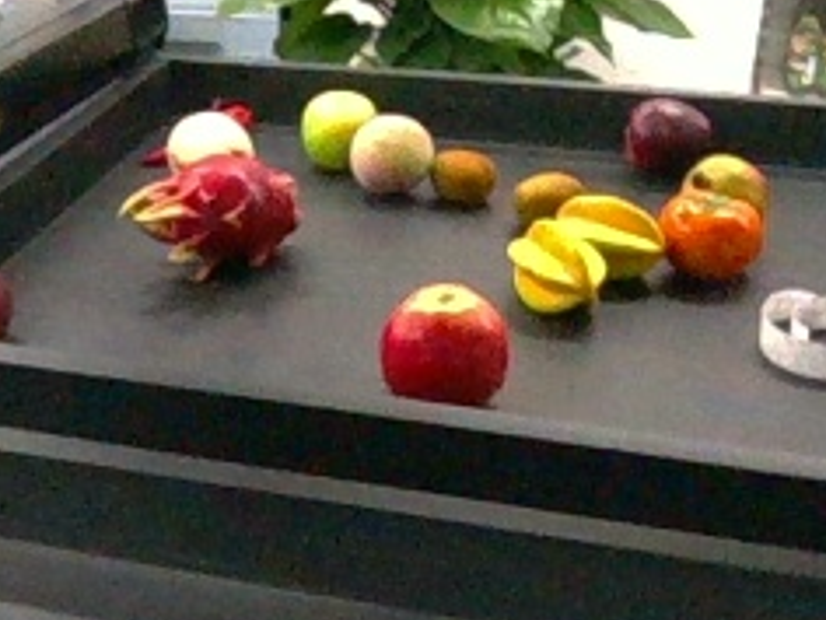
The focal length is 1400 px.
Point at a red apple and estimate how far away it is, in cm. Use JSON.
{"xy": [446, 341], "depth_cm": 99.6}
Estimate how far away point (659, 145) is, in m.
1.381
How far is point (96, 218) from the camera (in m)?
1.359
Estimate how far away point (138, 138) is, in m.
1.549
